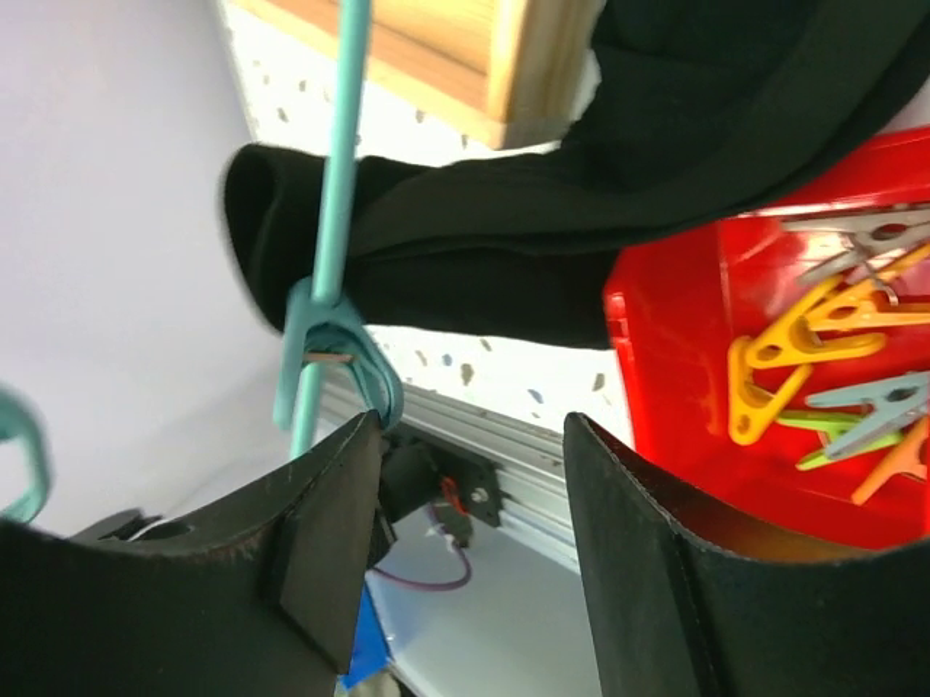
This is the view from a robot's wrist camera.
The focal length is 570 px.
To check whether a tray fits between them, you run a ruler from the yellow clip near (x=757, y=407) toward the teal clip near (x=18, y=424). Which way in the picture does it point, left or right?
1. left
2. right
Answer:
1
If you average the pixel positions of the teal clip near (x=18, y=424) and the yellow clip near (x=757, y=407), is the result to the left or right of the teal clip near (x=18, y=424)?
1. left
2. right
Answer:
2
Is it true that the part of the red tray near (x=712, y=283) is anywhere but the right half of the image?
1. yes
2. no
Answer:
2
Would the teal clip near (x=18, y=424) need a longer hook than the yellow clip near (x=757, y=407) to pull it in to the camera?
1. no
2. yes
Answer:
1
